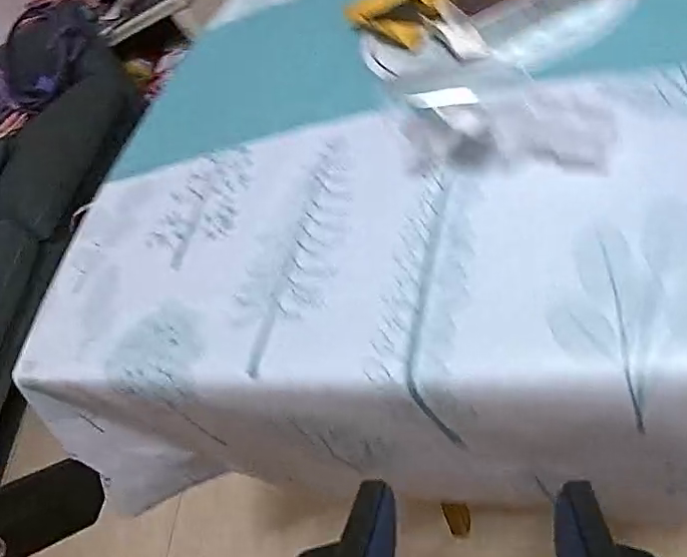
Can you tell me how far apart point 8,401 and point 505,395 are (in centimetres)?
179.9

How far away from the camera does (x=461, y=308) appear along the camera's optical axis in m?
0.258

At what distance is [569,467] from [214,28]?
0.582 meters

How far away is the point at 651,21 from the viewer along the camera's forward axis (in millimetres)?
312

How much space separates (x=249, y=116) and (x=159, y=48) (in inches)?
77.30

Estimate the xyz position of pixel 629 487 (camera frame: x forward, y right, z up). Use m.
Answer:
(0.277, 0.144, -0.107)

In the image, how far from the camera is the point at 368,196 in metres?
0.333

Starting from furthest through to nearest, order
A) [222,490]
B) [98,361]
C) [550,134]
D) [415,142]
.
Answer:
1. [222,490]
2. [98,361]
3. [415,142]
4. [550,134]

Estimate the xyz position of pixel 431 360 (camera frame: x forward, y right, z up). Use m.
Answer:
(0.250, 0.036, -0.034)

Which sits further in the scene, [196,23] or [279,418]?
[196,23]

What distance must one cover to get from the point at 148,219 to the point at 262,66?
0.166 metres

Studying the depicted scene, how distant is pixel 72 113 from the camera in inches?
69.79

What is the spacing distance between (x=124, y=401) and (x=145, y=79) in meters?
2.007

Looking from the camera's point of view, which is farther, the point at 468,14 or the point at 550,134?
the point at 468,14

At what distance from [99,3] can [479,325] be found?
8.111 feet

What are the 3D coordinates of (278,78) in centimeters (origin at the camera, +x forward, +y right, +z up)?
(47.6, -5.7, 16.0)

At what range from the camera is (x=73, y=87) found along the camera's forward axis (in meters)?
1.818

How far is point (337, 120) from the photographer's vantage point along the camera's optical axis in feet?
1.296

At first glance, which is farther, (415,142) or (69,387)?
(69,387)

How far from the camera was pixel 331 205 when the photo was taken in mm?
344

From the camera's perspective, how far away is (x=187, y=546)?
3.546ft

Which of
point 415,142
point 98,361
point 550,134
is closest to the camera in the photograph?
point 550,134

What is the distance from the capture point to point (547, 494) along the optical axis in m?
0.322
